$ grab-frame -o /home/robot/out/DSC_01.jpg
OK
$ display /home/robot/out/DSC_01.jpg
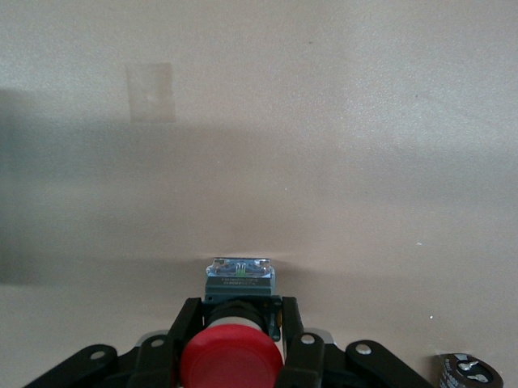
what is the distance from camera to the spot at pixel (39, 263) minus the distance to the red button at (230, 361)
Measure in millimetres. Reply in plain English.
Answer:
Relative to the camera, the spot at pixel (39, 263) is deeper than the red button at (230, 361) by 70 millimetres.
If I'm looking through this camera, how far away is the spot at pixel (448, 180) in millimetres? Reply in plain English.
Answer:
From where the picture was taken, the spot at pixel (448, 180) is about 177 millimetres away.
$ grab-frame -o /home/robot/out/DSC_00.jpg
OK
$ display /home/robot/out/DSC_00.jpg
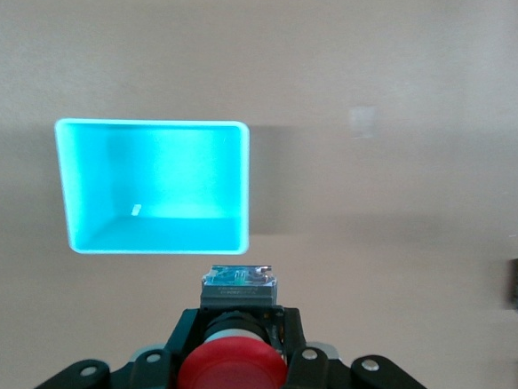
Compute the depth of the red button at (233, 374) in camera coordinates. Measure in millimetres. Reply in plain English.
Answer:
The distance from the camera to the red button at (233, 374) is 113 millimetres.
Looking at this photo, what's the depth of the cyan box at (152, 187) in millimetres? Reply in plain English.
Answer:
The scene depth at the cyan box at (152, 187) is 345 millimetres.
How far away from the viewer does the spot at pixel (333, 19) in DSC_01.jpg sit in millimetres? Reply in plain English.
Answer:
The scene depth at the spot at pixel (333, 19) in DSC_01.jpg is 157 millimetres.
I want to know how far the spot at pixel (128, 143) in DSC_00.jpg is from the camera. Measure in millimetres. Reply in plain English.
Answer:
The spot at pixel (128, 143) in DSC_00.jpg has a depth from the camera of 333 millimetres.
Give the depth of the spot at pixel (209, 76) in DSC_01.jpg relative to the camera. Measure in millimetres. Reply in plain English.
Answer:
The spot at pixel (209, 76) in DSC_01.jpg appears at a camera distance of 162 millimetres.
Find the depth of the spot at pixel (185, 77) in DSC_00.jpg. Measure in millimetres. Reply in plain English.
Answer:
The spot at pixel (185, 77) in DSC_00.jpg sits 320 millimetres from the camera.
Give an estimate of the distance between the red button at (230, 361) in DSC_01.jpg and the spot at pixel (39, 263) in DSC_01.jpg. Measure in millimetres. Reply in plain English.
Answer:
From the red button at (230, 361) in DSC_01.jpg to the spot at pixel (39, 263) in DSC_01.jpg it is 140 millimetres.
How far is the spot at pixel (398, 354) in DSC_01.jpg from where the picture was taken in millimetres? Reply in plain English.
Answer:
Along the camera's viewing axis, the spot at pixel (398, 354) in DSC_01.jpg is 201 millimetres out.
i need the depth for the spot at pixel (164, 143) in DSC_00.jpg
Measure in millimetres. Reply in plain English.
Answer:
The spot at pixel (164, 143) in DSC_00.jpg has a depth from the camera of 334 millimetres.
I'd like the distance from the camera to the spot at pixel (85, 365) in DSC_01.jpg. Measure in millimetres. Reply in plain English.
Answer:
The estimated depth of the spot at pixel (85, 365) in DSC_01.jpg from the camera is 102 millimetres.
